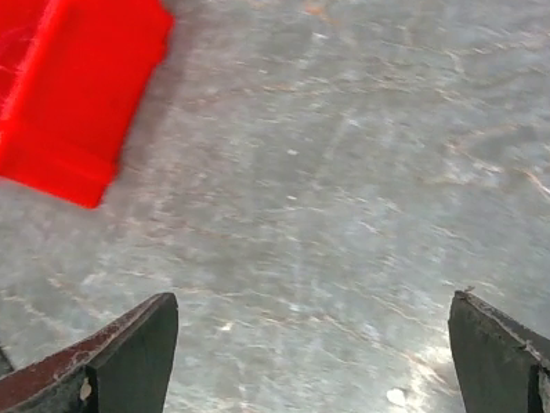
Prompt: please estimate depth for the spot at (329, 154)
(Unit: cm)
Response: Depth: 27.1 centimeters.

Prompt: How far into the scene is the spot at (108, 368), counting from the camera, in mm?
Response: 101 millimeters, roughly.

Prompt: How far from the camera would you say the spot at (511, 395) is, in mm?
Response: Its depth is about 98 millimeters.

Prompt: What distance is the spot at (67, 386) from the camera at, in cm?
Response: The depth is 8.8 centimeters.

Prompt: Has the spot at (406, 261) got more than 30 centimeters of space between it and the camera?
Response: no

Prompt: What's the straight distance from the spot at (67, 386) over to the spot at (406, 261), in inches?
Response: Around 6.5 inches, point to point.

